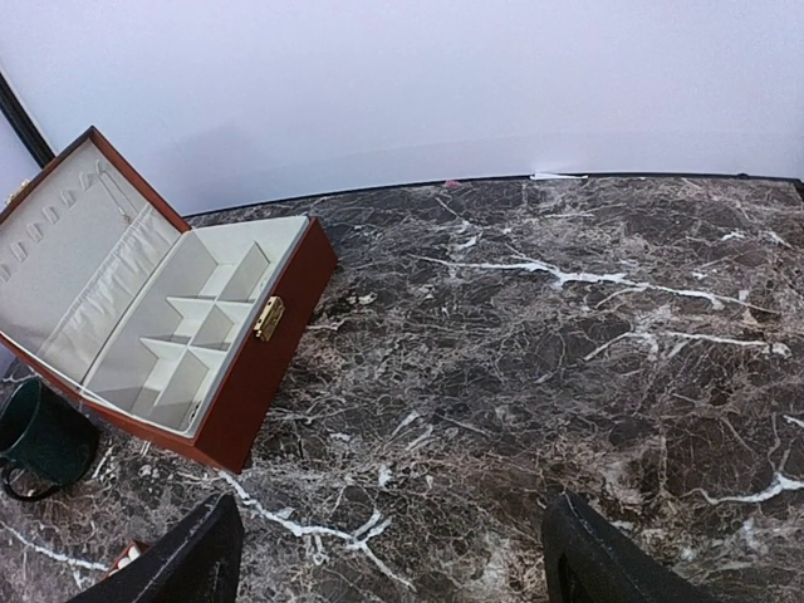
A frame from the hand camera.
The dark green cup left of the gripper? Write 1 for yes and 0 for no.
1

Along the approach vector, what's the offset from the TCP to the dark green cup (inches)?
6.0

